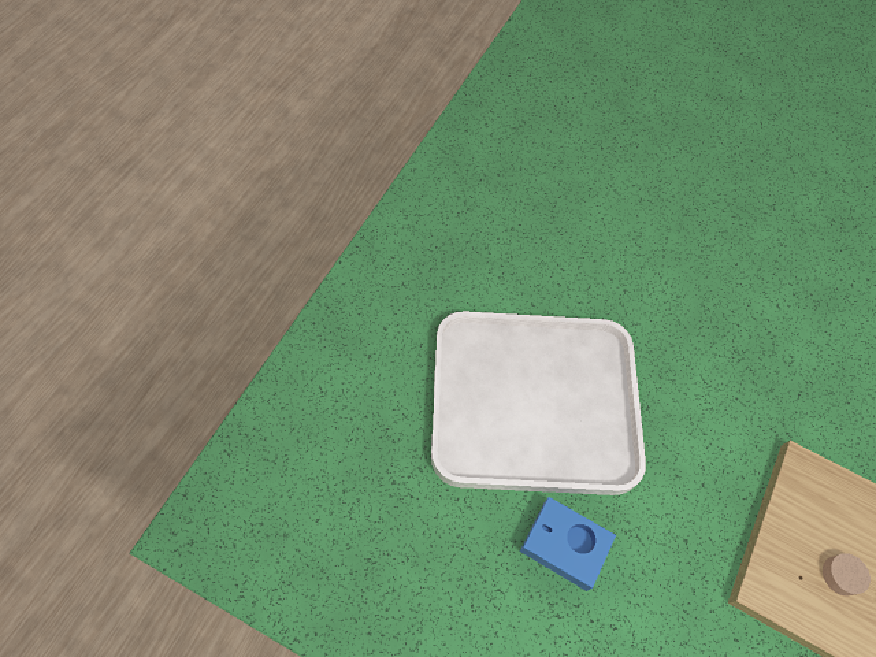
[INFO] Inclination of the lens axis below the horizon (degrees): 63
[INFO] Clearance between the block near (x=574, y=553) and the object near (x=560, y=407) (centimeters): 1.1
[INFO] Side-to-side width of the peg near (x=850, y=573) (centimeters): 3.9
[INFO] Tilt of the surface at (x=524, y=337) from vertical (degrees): 90
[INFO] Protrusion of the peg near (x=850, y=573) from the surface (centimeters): 1.6
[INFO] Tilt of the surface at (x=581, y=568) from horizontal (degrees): 0
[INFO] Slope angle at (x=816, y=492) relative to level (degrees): 0
